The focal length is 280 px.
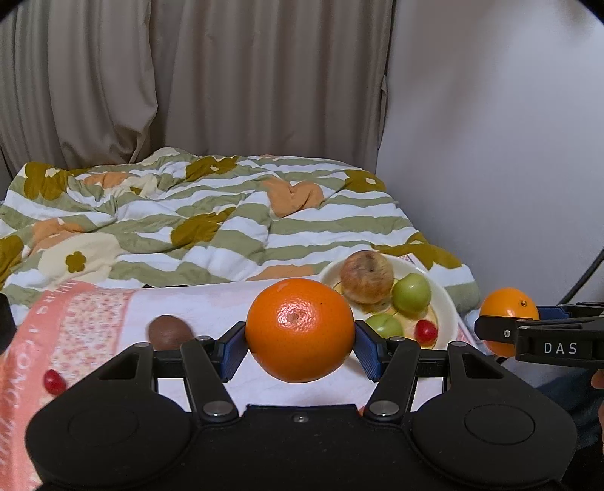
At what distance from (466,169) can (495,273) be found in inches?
13.94

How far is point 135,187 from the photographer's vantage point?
35.77 inches

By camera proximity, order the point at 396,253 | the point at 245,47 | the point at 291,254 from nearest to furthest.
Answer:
the point at 396,253
the point at 291,254
the point at 245,47

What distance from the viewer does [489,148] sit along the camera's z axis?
2.205 feet

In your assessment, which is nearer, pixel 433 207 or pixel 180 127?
pixel 433 207

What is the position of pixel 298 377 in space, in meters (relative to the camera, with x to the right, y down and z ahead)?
(-0.002, 0.055, 0.128)

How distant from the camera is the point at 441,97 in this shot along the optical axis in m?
0.821

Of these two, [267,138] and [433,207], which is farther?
[267,138]

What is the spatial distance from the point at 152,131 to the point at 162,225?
27.75 inches

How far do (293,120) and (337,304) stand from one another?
4.522ft

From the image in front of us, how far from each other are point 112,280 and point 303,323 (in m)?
0.675

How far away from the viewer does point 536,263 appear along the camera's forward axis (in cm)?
56.6

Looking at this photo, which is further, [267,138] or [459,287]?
[267,138]

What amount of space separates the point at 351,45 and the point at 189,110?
2.772 ft

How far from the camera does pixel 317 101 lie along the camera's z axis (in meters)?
1.244

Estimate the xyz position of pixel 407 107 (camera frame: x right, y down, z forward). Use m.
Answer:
(0.461, -0.679, 1.036)

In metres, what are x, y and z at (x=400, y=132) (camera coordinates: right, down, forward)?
(0.449, -0.591, 1.125)

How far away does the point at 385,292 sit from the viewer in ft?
1.151

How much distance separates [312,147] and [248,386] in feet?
4.521

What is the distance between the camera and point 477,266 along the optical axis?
80.5 cm

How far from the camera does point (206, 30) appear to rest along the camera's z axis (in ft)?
2.931

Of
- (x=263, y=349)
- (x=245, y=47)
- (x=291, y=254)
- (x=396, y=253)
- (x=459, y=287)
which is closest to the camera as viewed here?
(x=263, y=349)

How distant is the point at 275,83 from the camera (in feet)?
3.701
